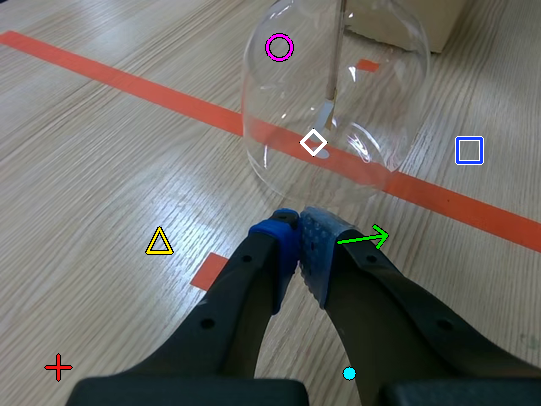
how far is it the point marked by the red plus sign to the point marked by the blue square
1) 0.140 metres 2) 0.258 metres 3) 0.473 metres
2
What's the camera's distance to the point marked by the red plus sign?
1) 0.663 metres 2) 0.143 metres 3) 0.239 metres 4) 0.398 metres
2
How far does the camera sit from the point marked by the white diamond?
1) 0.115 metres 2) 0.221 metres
2
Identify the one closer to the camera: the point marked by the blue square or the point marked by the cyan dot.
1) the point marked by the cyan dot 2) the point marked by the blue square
1
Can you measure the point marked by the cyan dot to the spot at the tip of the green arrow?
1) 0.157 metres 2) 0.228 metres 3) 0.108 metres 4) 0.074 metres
4
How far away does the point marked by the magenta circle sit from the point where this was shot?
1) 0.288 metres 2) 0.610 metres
1
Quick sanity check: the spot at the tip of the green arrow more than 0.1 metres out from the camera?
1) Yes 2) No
1
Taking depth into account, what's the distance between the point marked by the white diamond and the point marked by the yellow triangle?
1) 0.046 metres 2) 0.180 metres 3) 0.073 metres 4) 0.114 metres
4
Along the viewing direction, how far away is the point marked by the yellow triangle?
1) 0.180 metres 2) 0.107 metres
1
